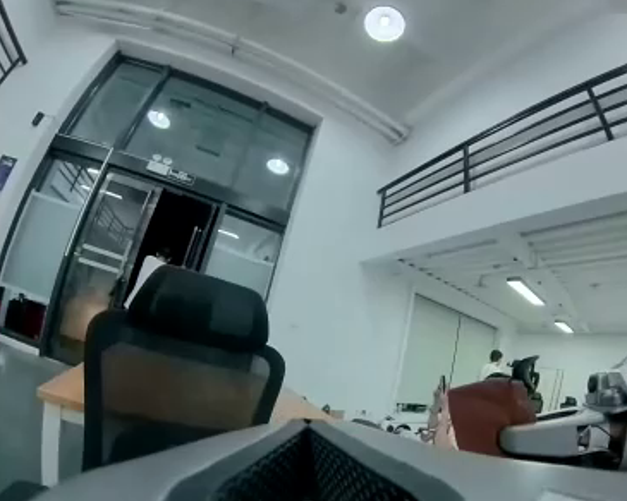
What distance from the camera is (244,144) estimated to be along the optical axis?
378.9cm

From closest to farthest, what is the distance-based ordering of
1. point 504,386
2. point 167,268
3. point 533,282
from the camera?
point 504,386
point 167,268
point 533,282

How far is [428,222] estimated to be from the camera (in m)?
2.869

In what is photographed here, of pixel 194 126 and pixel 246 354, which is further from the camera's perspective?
pixel 194 126

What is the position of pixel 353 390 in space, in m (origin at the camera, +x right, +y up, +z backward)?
(0.570, -1.950, -3.281)

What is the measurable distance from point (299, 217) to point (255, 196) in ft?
2.381

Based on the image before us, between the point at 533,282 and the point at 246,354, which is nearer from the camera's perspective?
the point at 246,354

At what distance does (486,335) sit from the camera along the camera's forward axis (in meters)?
5.090

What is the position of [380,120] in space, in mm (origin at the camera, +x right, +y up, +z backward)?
(1139, 2250, -4297)

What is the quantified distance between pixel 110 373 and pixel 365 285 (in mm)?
3525

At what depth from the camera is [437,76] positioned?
3.396 meters

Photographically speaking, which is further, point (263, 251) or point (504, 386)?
point (263, 251)

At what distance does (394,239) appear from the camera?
3.344m

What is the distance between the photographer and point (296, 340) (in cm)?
311.8

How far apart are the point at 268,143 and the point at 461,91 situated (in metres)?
3.009

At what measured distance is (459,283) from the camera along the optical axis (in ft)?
14.181

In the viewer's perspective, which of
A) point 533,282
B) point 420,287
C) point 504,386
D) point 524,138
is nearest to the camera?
point 504,386

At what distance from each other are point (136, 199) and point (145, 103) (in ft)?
5.011

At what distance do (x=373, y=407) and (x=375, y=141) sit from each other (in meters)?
4.405

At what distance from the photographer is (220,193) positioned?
3.344 metres

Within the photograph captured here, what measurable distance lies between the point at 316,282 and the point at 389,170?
7.944ft

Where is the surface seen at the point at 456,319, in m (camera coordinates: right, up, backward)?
(2.834, -1.303, -4.649)

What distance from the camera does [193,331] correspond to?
0.584 meters
